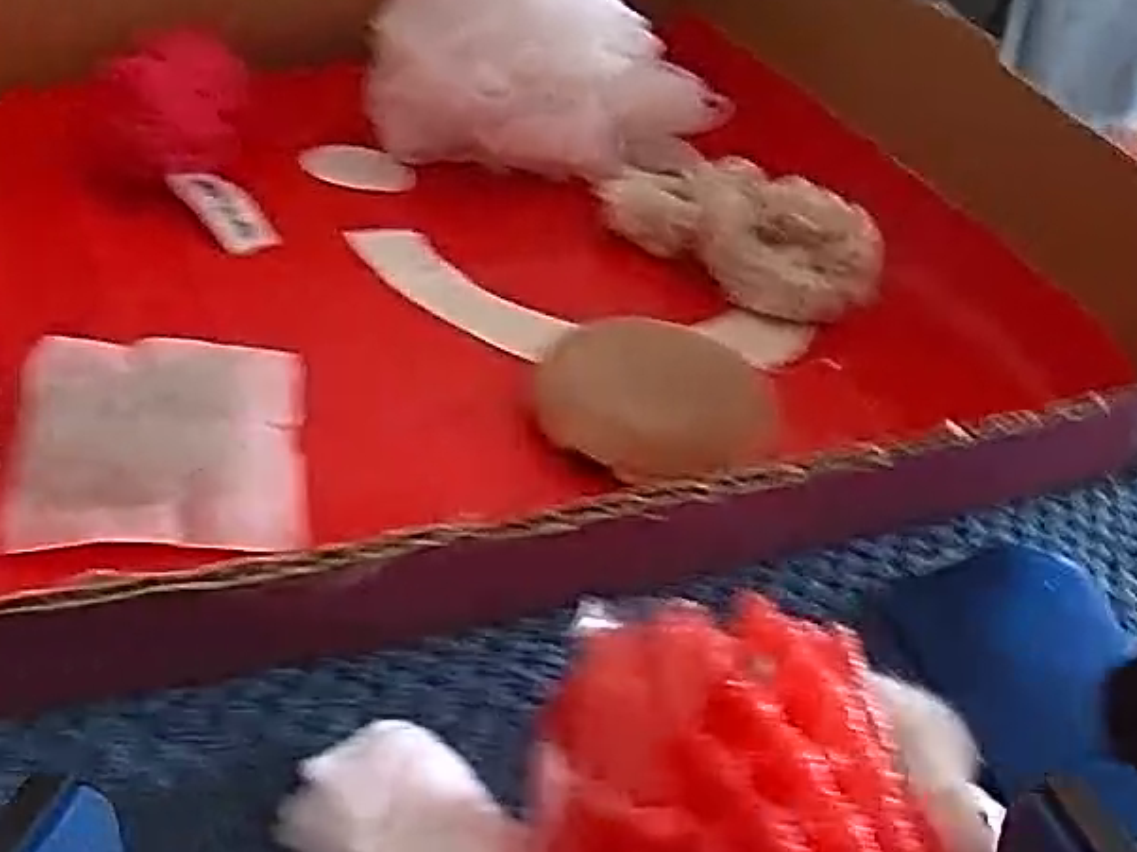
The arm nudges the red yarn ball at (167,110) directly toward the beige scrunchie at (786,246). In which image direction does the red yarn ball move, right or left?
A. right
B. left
A
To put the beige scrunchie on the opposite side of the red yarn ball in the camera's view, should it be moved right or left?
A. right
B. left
B
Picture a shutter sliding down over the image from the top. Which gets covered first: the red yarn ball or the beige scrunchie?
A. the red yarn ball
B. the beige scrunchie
A
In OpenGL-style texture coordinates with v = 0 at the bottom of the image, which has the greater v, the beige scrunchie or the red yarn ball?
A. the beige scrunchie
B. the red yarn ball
B
